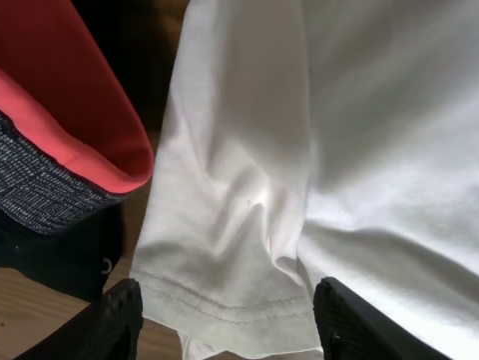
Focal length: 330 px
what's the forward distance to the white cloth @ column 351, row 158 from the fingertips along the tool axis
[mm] 46
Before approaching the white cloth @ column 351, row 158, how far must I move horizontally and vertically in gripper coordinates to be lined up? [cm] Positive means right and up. 4.8, 2.5
